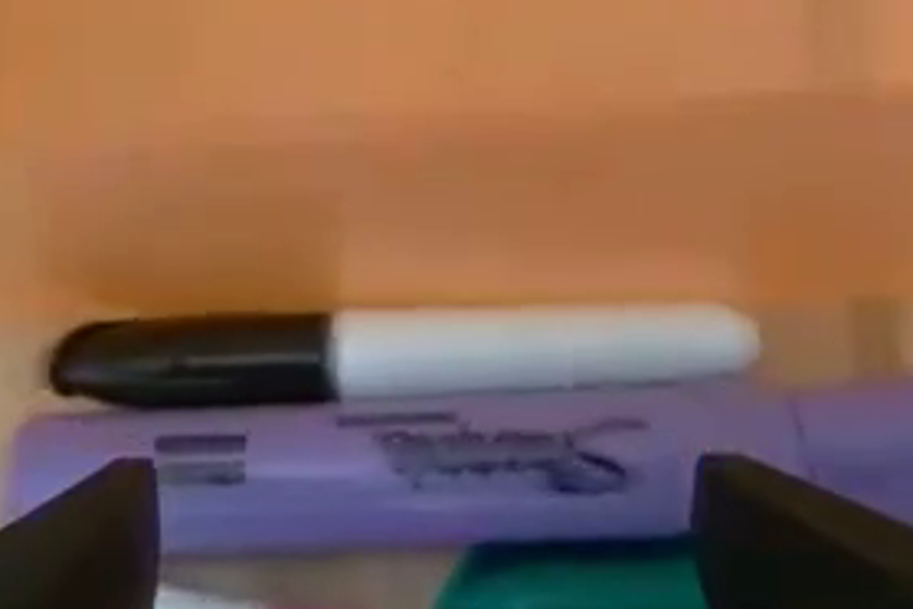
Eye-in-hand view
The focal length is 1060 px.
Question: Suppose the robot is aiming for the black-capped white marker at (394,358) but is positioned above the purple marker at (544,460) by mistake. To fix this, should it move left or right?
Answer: Left

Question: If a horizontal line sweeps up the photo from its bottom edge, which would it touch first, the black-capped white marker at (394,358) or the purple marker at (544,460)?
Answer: The purple marker

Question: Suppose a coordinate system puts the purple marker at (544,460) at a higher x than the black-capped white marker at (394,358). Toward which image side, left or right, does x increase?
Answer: Right

